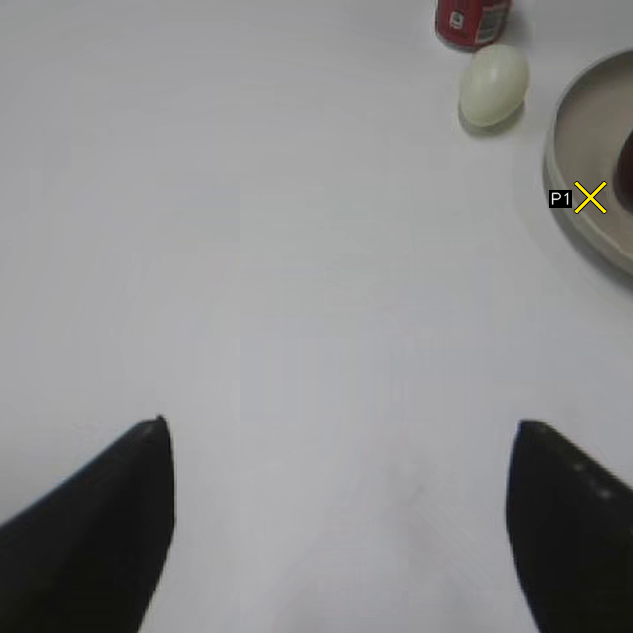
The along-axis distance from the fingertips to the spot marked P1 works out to 33 cm.
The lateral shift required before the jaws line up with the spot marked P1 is 17 cm right.
